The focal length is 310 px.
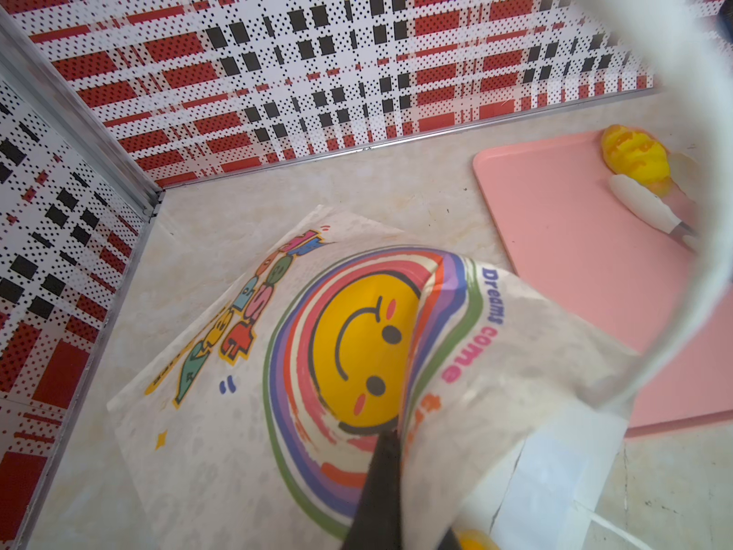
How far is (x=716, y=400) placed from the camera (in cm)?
23.5

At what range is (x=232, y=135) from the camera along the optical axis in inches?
21.32

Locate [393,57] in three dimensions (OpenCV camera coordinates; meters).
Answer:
(0.044, -0.316, 0.476)

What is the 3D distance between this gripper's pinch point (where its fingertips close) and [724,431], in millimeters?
324

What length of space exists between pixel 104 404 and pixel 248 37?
1.486ft

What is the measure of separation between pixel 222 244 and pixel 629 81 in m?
0.761

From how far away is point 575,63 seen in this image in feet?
1.659

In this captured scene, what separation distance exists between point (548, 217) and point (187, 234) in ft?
1.657

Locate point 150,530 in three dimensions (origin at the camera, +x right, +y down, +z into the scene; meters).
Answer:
(-0.178, 0.199, 0.279)

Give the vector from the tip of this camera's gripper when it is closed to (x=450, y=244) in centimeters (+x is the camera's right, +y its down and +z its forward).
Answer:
(9.9, -8.7, 28.9)

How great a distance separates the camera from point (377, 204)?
0.446 meters

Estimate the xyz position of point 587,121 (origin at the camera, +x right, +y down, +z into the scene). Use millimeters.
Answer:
(365, -237, 470)

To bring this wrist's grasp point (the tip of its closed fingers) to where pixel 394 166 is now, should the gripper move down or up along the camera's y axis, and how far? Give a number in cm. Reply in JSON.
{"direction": "up", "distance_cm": 21.2}

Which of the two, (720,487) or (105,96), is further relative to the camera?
(105,96)

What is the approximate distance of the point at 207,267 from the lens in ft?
1.432

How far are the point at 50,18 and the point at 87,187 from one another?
0.189 meters

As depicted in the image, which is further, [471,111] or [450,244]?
[471,111]

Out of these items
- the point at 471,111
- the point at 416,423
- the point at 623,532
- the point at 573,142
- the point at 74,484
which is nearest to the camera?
the point at 416,423

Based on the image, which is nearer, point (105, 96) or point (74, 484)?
point (74, 484)

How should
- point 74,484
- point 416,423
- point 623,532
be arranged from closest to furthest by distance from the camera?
point 416,423
point 623,532
point 74,484

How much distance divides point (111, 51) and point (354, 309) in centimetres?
51.8

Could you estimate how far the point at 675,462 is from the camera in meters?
0.223

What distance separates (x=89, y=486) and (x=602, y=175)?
0.661 m

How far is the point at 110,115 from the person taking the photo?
0.493 m

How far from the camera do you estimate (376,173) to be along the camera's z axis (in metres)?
0.486

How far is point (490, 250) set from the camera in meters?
0.364

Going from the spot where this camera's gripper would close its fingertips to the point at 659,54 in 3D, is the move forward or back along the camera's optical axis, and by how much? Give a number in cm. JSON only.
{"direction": "back", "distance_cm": 4.3}
